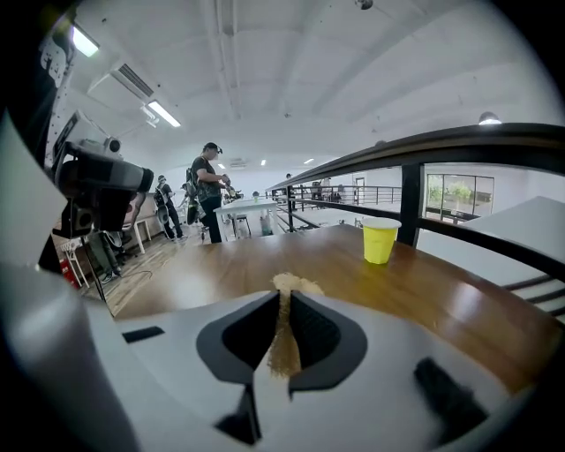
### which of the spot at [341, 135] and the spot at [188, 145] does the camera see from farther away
the spot at [341, 135]

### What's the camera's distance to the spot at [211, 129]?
3.12 metres

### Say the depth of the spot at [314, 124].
3.53 metres

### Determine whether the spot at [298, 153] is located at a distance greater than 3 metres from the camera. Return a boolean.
true

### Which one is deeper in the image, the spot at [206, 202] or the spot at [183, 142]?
the spot at [183, 142]

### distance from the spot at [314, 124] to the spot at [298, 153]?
1.08 metres

